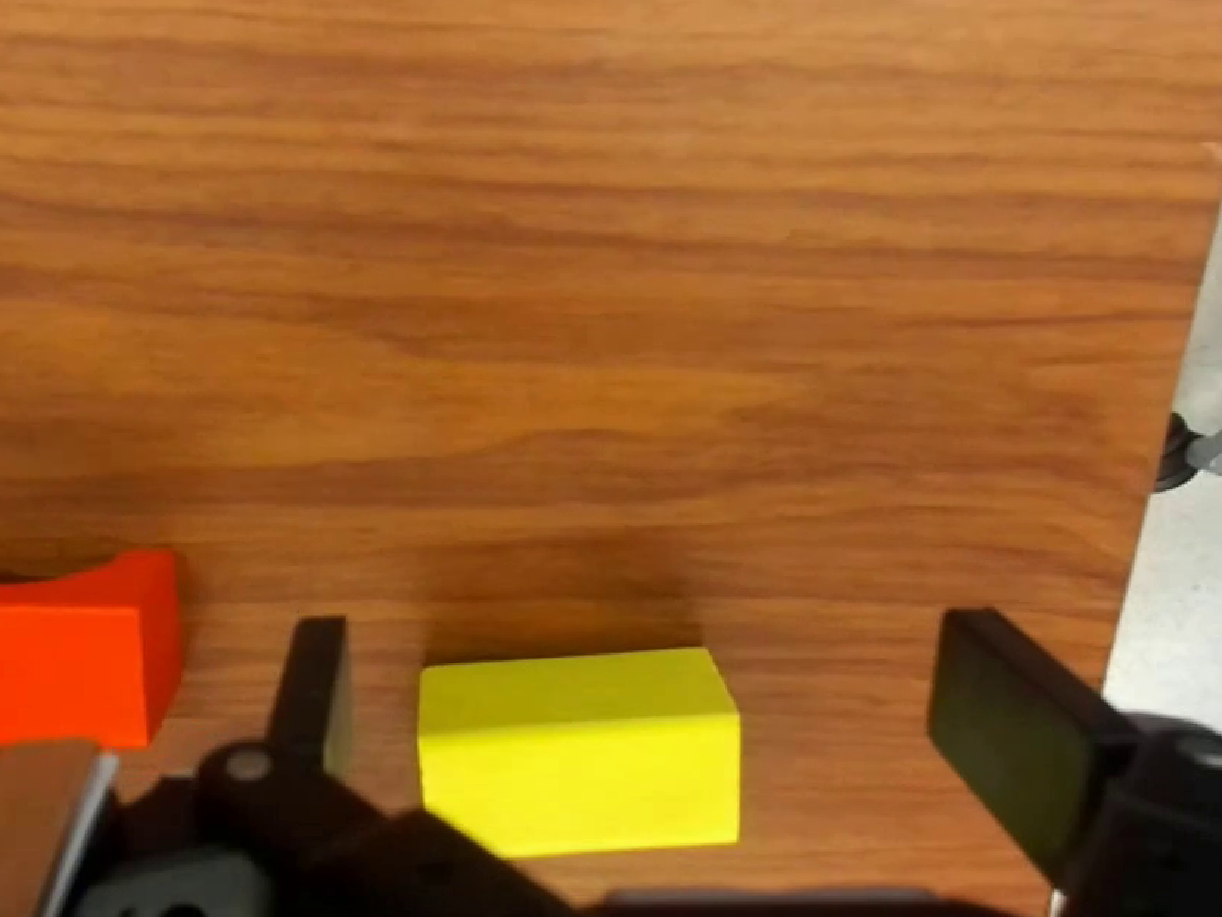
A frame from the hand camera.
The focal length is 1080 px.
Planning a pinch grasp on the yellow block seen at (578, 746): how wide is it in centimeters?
3.8 cm.
